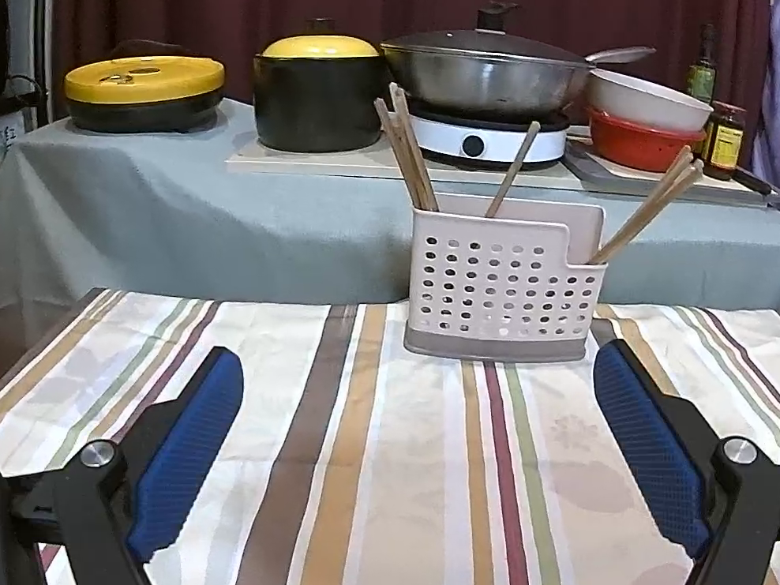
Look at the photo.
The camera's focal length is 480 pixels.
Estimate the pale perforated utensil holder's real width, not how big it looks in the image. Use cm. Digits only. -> 18.1
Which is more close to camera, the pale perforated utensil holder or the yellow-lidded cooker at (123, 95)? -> pale perforated utensil holder
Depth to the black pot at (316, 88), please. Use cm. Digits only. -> 67.0
